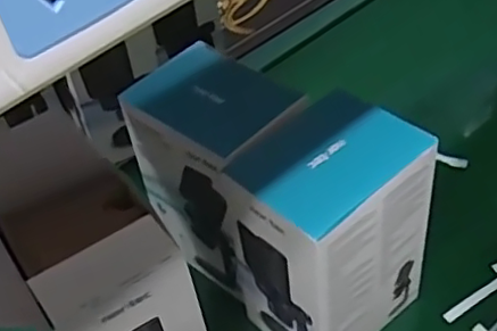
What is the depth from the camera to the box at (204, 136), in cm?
70.9
